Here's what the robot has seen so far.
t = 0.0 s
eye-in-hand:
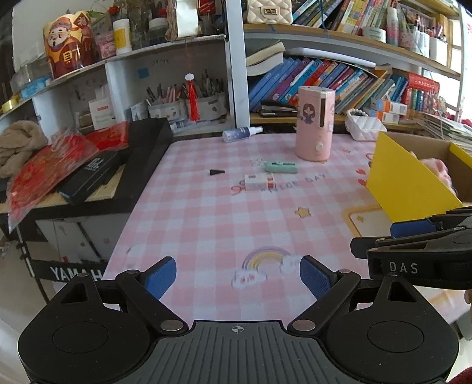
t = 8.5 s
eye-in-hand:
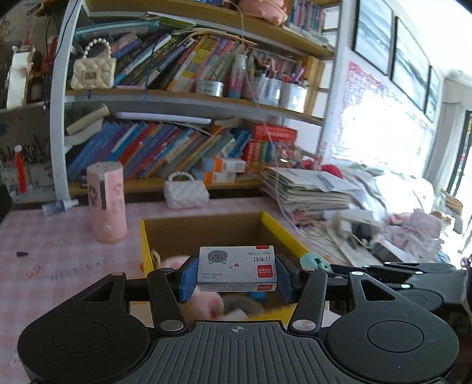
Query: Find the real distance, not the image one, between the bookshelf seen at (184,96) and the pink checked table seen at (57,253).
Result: 52.6 cm
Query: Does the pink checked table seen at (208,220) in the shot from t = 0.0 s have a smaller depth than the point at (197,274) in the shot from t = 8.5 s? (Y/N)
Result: N
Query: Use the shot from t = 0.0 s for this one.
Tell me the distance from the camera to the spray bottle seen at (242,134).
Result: 61.2 cm
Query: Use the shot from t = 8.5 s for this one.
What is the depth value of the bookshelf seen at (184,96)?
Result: 60.2 cm
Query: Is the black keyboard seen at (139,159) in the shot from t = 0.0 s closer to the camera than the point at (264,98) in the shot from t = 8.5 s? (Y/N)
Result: Y
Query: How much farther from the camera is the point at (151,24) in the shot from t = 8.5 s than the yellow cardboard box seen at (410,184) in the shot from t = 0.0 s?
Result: 20.8 cm
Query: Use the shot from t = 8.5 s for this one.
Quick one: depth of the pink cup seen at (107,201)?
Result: 40.7 cm
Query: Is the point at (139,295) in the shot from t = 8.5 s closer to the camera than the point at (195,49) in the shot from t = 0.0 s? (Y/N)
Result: Y
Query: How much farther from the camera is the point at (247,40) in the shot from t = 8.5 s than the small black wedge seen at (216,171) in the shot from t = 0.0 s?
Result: 17.9 cm
